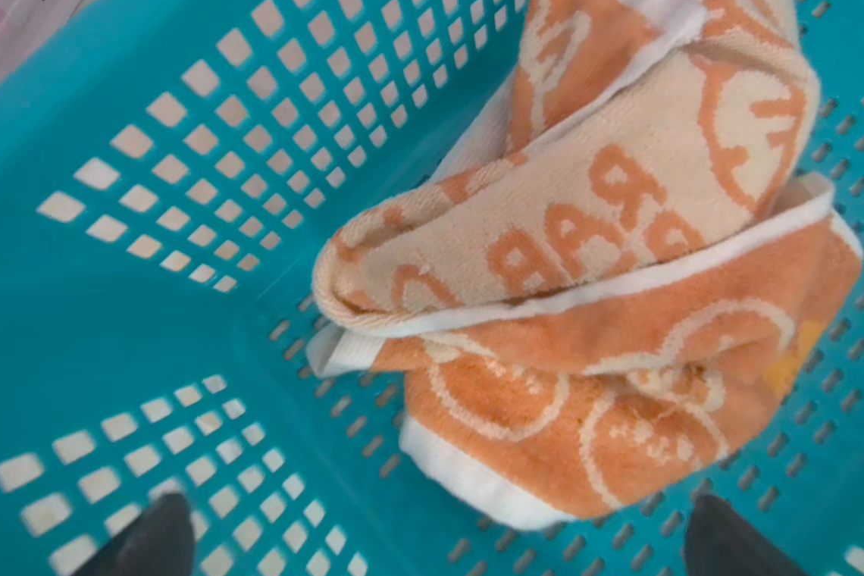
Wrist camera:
Prompt: Hey, is the hand aimed at the crumpled orange towel at pixel <590, 220> to within about 3cm? Write 1 for yes and 0 for no.
Response: 0

Prompt: In this picture, how far from the camera is the crumpled orange towel at pixel <590, 220> in cm? Leave out the unit.
Response: 14.6

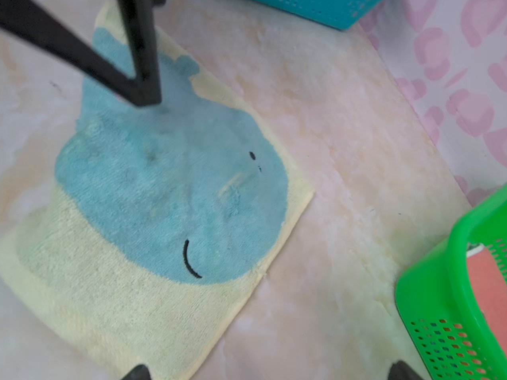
Prompt: In this picture, how far from the camera is the green basket at pixel <426, 292> in cm? Leave out the unit.
Response: 24.7

